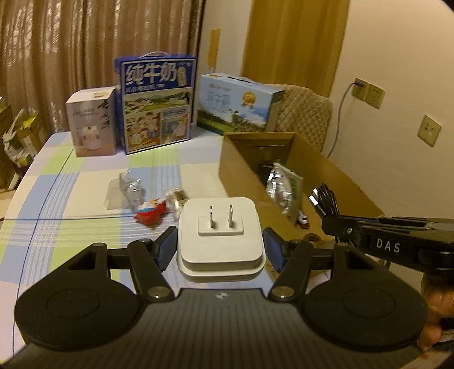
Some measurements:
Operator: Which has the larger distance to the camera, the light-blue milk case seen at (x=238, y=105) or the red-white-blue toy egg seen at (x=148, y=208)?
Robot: The light-blue milk case.
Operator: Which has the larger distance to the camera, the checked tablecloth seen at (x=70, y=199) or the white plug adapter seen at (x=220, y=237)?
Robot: The checked tablecloth.
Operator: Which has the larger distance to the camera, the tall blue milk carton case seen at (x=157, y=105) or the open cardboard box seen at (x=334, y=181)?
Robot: The tall blue milk carton case.
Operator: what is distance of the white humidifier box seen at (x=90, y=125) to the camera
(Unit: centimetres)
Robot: 50.7 centimetres.
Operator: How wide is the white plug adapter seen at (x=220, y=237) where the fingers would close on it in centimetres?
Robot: 5.4 centimetres.
